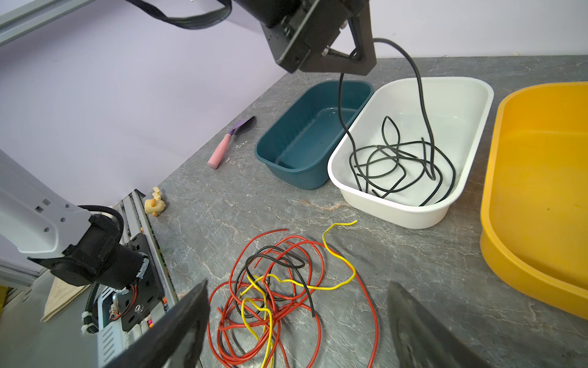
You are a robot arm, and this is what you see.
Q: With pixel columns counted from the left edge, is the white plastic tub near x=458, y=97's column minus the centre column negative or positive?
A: positive
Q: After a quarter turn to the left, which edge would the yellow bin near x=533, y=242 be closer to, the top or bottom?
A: top
